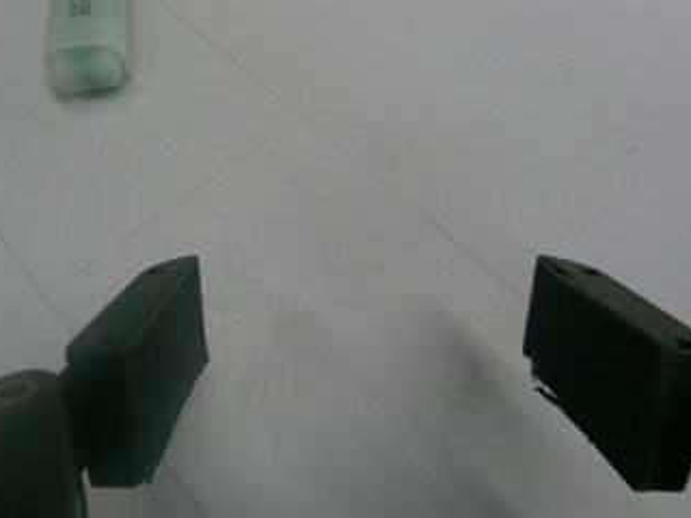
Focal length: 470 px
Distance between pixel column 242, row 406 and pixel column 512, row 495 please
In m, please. Roughly 0.07m
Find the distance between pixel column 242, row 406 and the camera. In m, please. Roughly 0.11m
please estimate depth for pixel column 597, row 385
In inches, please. Roughly 3in
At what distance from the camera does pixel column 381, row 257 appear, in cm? Roughly 13cm
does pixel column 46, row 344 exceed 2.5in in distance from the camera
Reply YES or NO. YES
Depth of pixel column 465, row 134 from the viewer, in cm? Roughly 16cm
